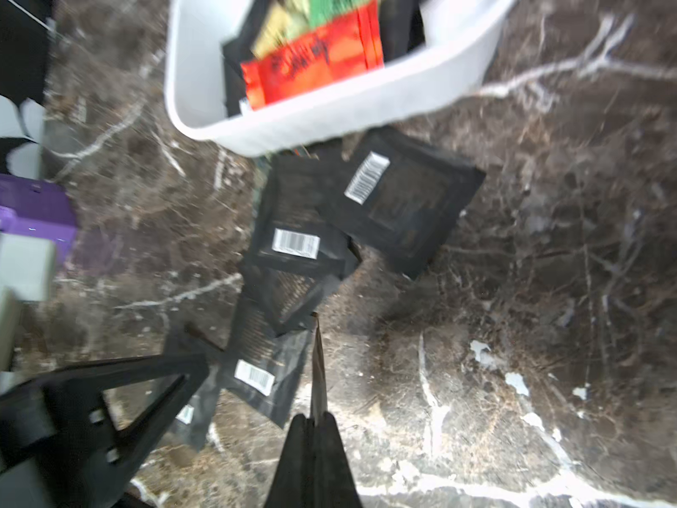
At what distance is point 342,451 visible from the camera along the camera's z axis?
72 mm

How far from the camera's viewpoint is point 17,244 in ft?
0.389

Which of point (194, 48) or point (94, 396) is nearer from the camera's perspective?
point (94, 396)

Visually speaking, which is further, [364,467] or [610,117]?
[364,467]

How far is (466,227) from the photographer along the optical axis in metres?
0.193

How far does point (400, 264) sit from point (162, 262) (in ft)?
0.832

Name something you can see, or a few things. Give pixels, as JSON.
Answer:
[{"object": "thin tea bag", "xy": [318, 365]}]

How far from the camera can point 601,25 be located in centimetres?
18.2

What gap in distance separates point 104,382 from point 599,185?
282mm

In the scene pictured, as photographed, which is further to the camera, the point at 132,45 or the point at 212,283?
the point at 132,45

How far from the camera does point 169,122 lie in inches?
12.35

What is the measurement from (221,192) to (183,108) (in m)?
0.075

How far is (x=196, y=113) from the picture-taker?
0.758ft

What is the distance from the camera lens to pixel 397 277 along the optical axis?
204 mm

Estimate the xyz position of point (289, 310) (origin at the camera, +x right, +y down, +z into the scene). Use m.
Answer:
(-0.040, 0.043, 0.224)

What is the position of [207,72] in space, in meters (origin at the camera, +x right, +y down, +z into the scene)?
(-0.118, -0.152, 0.247)

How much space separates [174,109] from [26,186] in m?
0.324

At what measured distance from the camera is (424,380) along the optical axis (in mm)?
190
